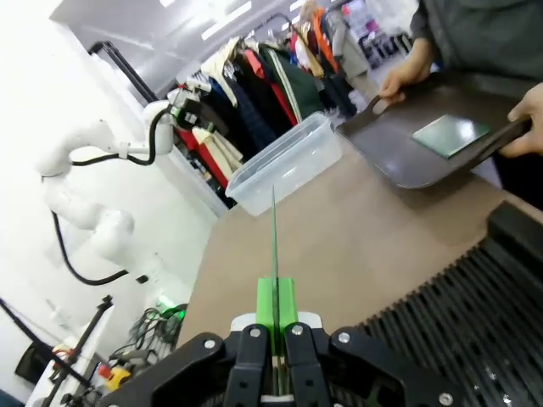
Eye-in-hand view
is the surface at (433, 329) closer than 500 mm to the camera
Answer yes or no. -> Yes
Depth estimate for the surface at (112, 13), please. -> Roughly 2088 mm
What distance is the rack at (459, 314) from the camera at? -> Roughly 227 mm
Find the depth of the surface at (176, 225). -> Roughly 2050 mm
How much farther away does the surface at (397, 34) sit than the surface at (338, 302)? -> Roughly 1499 mm
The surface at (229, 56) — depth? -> Roughly 1799 mm
